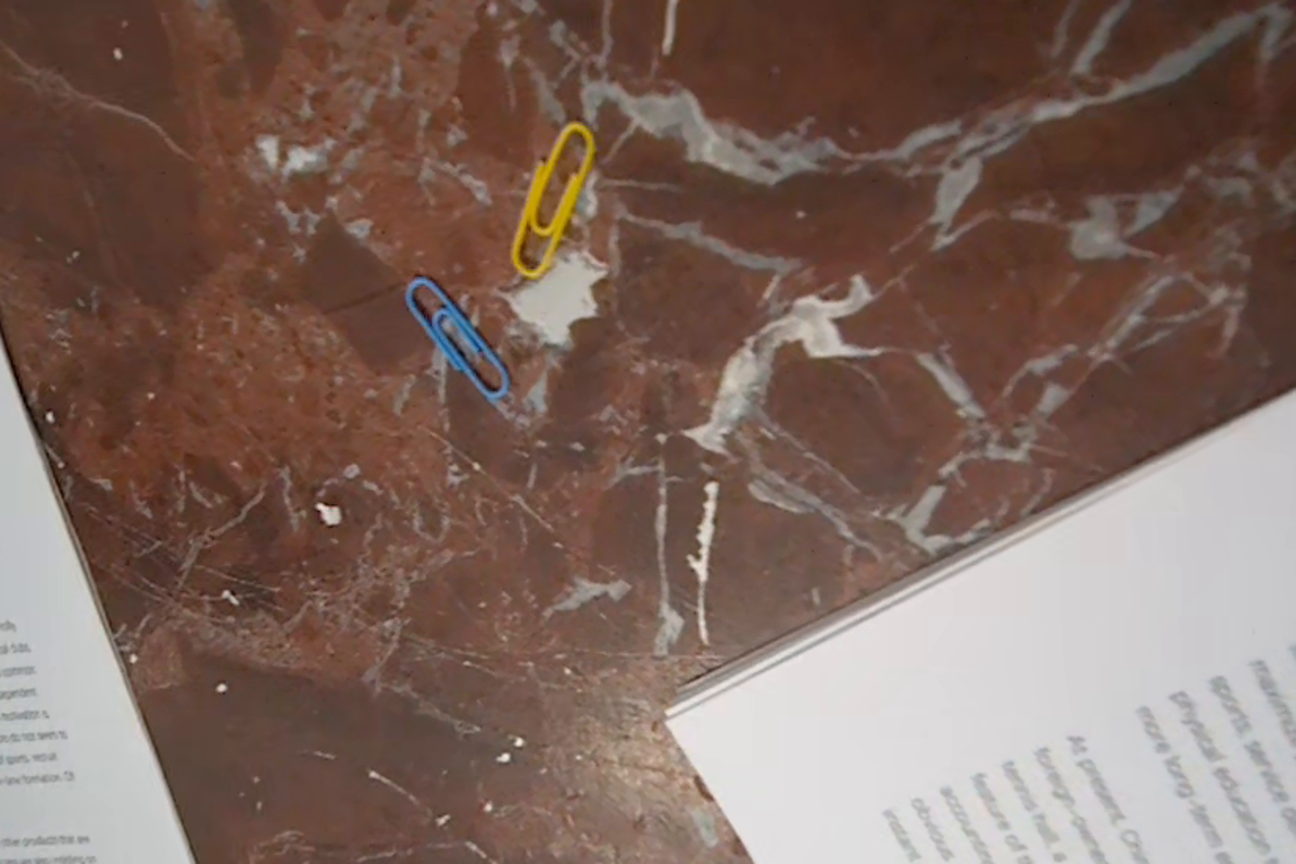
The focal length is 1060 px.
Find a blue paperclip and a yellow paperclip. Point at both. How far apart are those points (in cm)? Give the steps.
Blue paperclip: pixel (450, 327), depth ≈ 21.6 cm
Yellow paperclip: pixel (533, 228), depth ≈ 20.2 cm
Offset in the image plane ≈ 2.4 cm
Depth offset = 21.6 - 20.2 = 1.4 cm
Straight-line distance = sqrt(offset in the image plane^2 + depth offset^2) = sqrt(2.4^2 + 1.4^2) = 2.8 cm
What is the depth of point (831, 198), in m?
0.179
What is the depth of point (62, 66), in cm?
23.5
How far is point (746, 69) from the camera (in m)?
0.178
